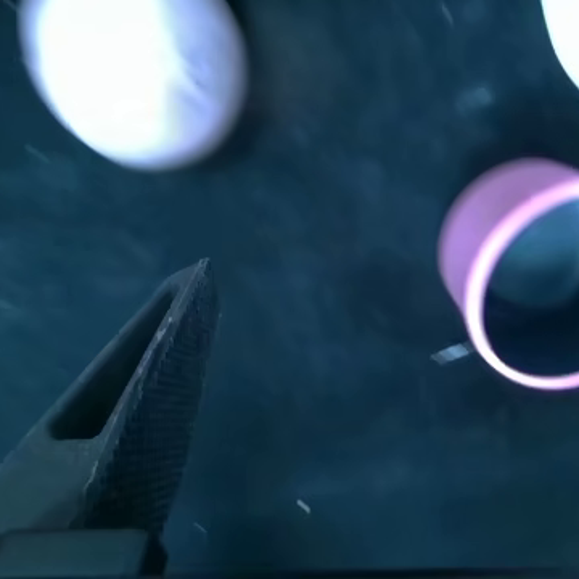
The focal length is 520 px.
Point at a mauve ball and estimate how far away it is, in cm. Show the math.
Pixel: (135, 61)
Edge pixels: (34, 85), (245, 85)
Span in pixels = 245 − 34 = 211 px
Physical span ≈ 6.6 cm
Depth = focal length × physical span ÷ span in pixels = 520 × 6.6 ÷ 211 = 16.3 cm
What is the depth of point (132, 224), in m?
0.22
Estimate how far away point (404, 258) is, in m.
0.24
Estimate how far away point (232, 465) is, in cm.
27.5
